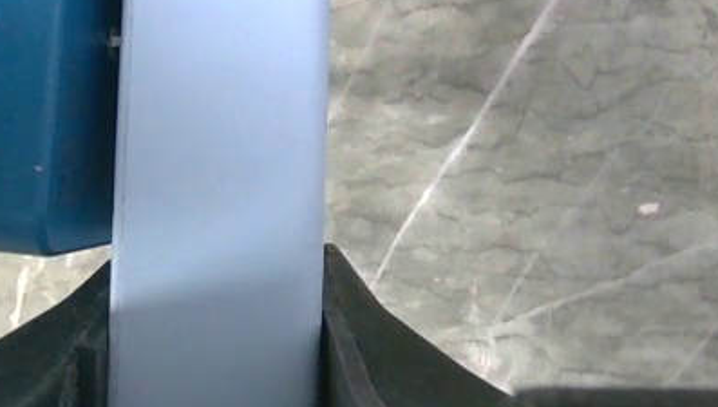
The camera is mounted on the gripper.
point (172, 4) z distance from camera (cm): 9.6
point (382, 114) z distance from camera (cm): 23.2
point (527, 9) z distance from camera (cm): 21.6
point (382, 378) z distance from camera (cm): 8.4
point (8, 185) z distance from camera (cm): 8.8
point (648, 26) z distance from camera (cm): 20.3
